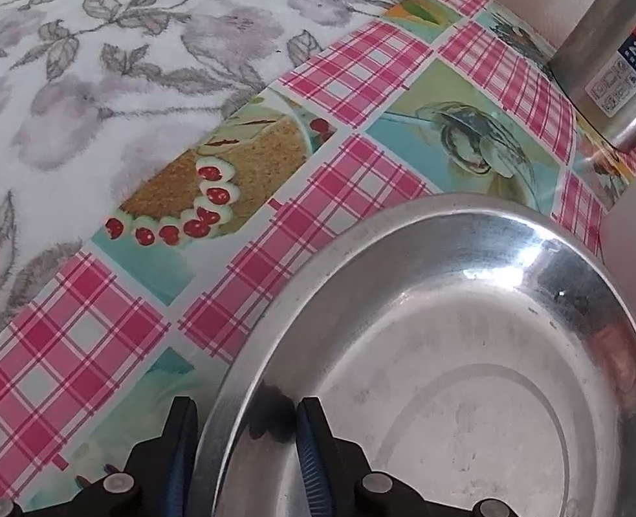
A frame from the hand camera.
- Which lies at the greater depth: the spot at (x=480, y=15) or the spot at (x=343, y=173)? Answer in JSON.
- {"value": "spot at (x=480, y=15)"}
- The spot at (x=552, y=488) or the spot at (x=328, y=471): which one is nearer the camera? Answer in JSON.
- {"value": "spot at (x=328, y=471)"}
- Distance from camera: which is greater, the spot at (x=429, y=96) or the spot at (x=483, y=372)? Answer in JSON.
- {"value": "spot at (x=429, y=96)"}
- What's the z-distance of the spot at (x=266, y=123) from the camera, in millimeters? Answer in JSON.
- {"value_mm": 177}
